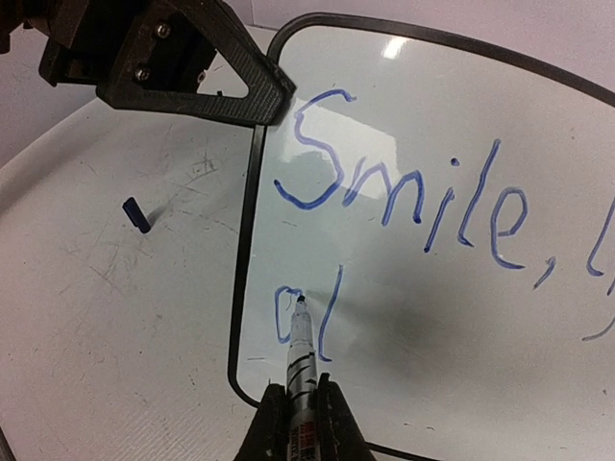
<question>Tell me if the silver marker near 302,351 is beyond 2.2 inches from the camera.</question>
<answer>yes</answer>
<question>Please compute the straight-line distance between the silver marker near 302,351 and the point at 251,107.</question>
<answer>3.7 inches</answer>
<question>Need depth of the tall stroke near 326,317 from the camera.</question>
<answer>5.8 inches</answer>
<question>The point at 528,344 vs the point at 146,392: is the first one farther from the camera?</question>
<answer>no</answer>
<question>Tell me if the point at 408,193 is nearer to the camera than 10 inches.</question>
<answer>yes</answer>
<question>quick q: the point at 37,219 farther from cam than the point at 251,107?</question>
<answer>yes</answer>
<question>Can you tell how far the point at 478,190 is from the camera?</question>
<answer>4.3 inches</answer>
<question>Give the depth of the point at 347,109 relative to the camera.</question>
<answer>4.6 inches</answer>
